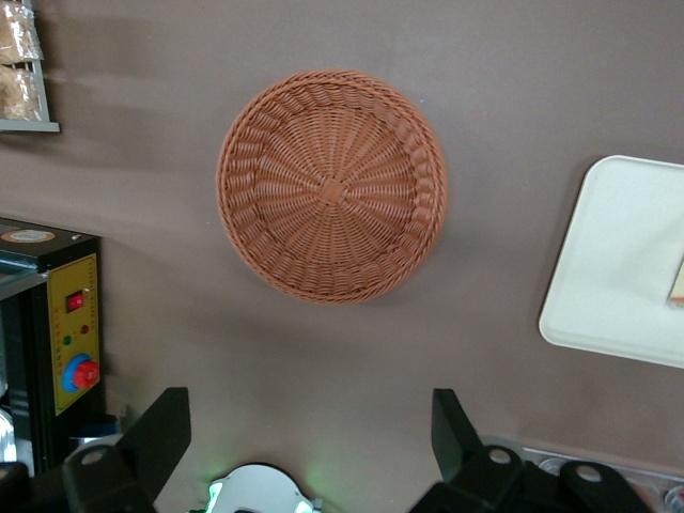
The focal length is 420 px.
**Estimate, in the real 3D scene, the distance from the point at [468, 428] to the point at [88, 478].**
9.9 centimetres.

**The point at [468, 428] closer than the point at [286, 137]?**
Yes.

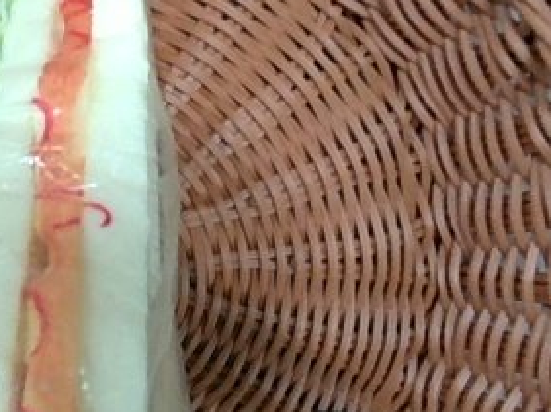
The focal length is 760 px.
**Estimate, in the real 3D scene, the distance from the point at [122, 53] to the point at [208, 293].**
9.0 centimetres.

